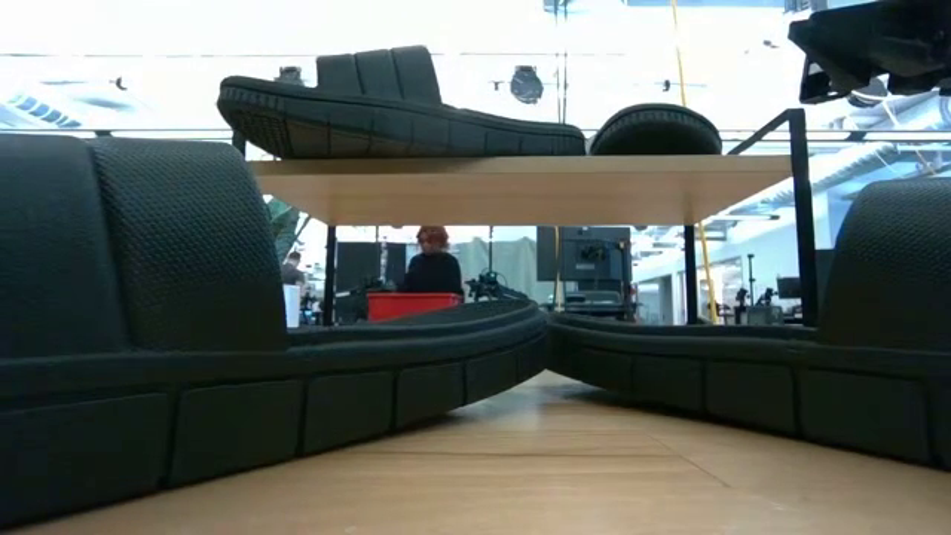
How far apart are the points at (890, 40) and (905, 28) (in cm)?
1.5
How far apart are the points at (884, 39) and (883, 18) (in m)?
0.01
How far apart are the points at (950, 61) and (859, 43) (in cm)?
4.8
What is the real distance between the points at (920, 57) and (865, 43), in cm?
3.2
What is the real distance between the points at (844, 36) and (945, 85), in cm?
9.7
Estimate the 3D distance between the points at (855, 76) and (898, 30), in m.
0.04
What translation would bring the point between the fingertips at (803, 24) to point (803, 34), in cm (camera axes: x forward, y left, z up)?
0.8, -0.5, -0.3
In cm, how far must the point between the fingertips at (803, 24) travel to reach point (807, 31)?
1.1
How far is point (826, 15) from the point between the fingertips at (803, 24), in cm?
1.4
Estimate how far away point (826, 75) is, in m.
0.41
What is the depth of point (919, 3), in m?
0.30
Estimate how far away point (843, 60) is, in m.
0.34
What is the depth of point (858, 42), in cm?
30.7
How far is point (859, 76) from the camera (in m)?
0.34
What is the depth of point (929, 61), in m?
0.30
